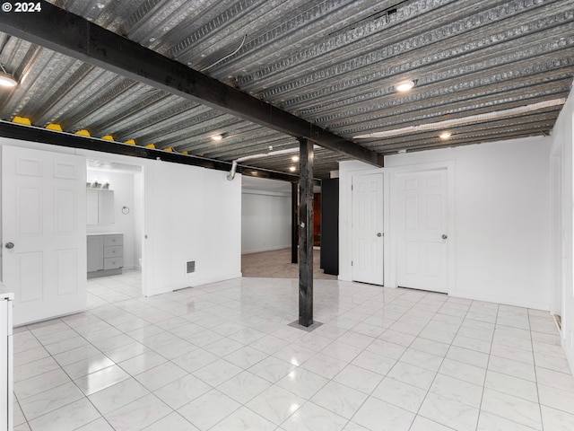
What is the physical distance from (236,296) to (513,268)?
4285mm

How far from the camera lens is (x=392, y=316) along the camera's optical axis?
381cm

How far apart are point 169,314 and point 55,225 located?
1898 mm

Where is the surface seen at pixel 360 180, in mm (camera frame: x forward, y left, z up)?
(5727, -1469, 694)

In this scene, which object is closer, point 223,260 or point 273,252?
point 223,260

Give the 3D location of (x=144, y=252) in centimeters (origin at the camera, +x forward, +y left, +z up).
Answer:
(475, 237, -62)

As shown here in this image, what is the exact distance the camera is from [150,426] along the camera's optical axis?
72.0 inches

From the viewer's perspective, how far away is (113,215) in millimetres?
6777

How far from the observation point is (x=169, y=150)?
5.09m

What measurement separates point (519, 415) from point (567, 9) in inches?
99.6

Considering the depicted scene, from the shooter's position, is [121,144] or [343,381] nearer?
[343,381]

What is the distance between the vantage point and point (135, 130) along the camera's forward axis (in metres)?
3.99

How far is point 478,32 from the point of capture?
72.1 inches

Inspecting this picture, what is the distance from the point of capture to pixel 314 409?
200 cm

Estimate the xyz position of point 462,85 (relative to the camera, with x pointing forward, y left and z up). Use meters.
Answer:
(2.58, -1.59, 1.17)

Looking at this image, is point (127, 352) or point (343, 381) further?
point (127, 352)

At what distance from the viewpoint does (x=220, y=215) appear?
19.7 feet

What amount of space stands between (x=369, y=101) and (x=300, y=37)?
1.25 meters

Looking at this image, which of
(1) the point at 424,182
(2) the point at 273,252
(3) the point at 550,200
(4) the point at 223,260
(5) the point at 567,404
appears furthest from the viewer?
(2) the point at 273,252

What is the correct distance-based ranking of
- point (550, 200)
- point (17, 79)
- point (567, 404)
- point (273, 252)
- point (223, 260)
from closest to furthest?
1. point (567, 404)
2. point (17, 79)
3. point (550, 200)
4. point (223, 260)
5. point (273, 252)

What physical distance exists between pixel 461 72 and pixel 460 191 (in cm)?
284

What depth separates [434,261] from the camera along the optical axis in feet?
16.1

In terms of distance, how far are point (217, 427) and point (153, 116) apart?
10.7 ft
